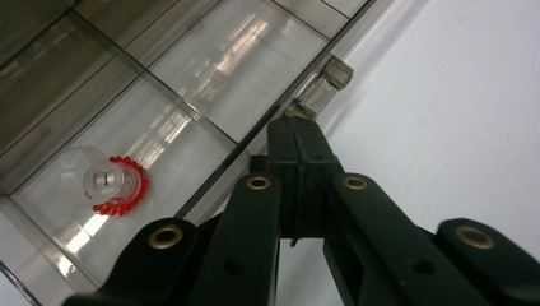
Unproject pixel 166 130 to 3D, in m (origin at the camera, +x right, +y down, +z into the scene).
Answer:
(-0.046, -0.010, 0.123)

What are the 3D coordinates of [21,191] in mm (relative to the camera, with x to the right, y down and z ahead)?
(-104, 16, 115)

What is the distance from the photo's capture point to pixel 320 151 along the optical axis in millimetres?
85

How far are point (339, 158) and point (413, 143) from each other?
0.03 meters

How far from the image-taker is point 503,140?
0.393 ft

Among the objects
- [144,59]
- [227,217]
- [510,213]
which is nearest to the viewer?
[227,217]

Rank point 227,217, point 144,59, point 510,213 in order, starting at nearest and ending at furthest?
point 227,217 < point 510,213 < point 144,59

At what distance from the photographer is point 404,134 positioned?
0.397 feet

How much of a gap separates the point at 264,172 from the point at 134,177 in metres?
0.07

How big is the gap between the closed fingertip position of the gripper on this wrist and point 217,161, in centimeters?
3.3

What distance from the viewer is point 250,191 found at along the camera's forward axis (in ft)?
0.24

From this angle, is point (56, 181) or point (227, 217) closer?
point (227, 217)

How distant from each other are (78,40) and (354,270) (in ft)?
0.52

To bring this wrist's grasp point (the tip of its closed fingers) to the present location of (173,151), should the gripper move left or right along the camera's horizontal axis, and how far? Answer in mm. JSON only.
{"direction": "left", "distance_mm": 52}

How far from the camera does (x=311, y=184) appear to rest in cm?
7.9

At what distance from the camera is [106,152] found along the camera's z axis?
4.71 inches

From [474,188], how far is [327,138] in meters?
0.06

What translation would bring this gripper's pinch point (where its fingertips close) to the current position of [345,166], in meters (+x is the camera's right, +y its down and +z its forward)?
(0.022, 0.004, 0.005)

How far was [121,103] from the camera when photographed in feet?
0.42

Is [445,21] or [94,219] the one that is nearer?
[94,219]

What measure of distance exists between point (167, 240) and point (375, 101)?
10.6 cm

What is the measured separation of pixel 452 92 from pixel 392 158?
0.04 metres

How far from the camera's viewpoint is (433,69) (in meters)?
0.13

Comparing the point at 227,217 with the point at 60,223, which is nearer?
the point at 227,217

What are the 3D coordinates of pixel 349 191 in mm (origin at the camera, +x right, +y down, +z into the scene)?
(21, 10, 71)

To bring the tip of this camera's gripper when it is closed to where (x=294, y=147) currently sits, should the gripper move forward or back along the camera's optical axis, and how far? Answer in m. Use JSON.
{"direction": "back", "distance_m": 0.024}

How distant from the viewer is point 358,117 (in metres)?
0.12
